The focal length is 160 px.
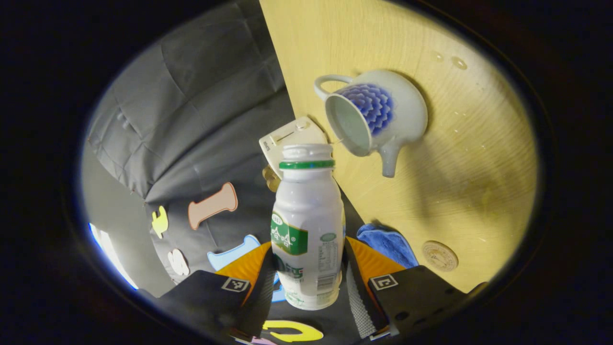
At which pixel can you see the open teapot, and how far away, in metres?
(378, 118), 0.112 metres

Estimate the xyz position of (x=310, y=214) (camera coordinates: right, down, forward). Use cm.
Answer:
(0.1, 2.6, 9.0)

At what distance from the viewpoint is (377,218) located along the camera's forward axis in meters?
0.438

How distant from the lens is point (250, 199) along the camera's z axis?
57.8 cm

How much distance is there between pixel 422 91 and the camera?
0.332 ft

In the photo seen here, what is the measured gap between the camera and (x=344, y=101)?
12.2 cm

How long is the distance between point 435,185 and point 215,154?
0.815 m

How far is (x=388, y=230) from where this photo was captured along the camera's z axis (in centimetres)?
39.5

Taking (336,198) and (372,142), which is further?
(372,142)

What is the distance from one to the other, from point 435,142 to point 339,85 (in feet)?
0.577

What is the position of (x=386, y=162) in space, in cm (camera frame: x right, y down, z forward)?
(7.6, -1.5, 13.9)

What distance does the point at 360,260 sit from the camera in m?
0.093

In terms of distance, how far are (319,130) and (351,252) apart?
1.107 ft

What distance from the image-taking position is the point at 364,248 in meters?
0.110

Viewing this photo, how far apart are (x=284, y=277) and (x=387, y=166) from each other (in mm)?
151

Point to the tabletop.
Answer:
(459, 158)

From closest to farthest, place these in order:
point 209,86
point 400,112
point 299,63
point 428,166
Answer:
point 400,112 < point 428,166 < point 299,63 < point 209,86

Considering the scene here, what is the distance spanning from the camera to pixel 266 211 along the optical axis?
21.65 inches

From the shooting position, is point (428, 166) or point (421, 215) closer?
point (428, 166)

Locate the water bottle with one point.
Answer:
(307, 225)
